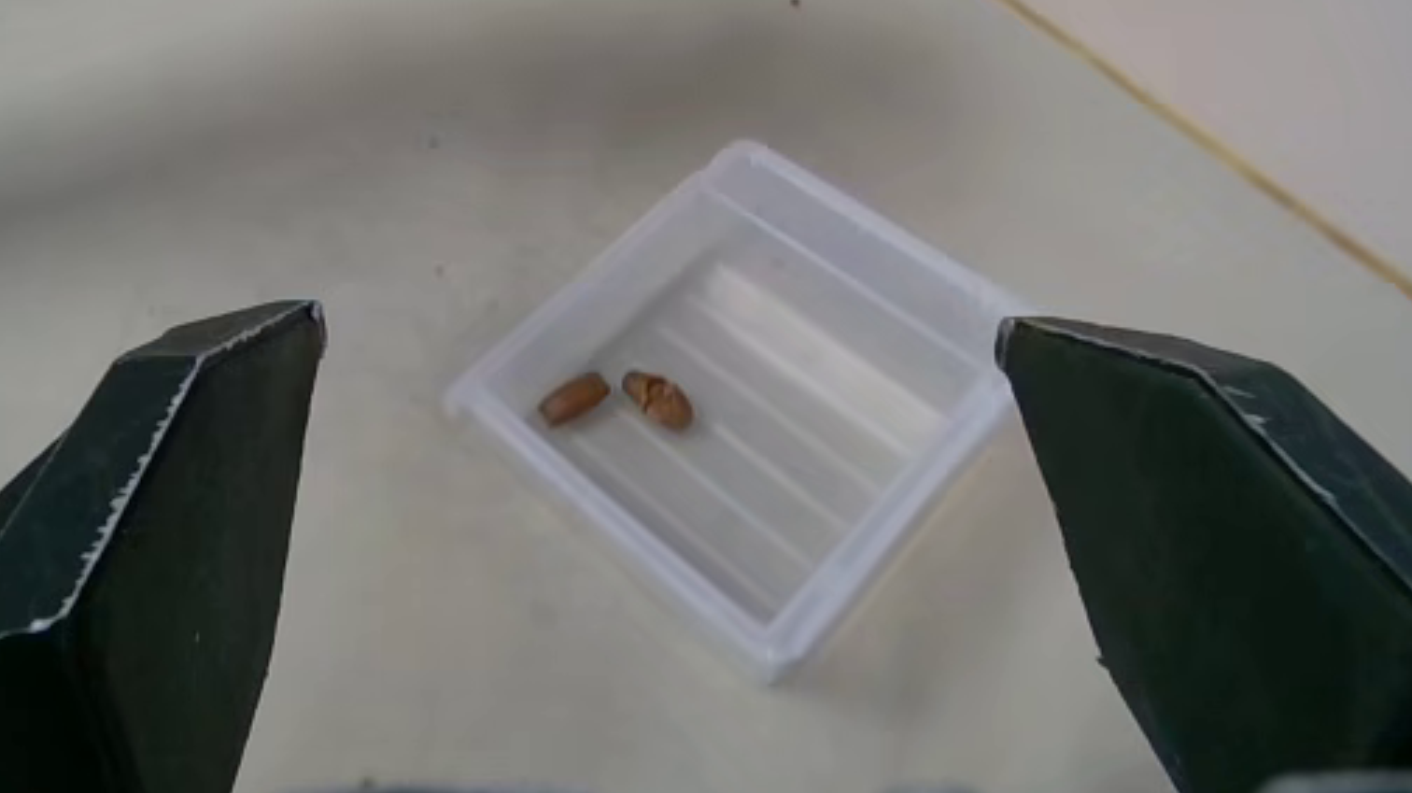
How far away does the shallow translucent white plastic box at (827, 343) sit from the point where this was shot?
0.28 m

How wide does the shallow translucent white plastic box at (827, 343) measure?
0.10 m

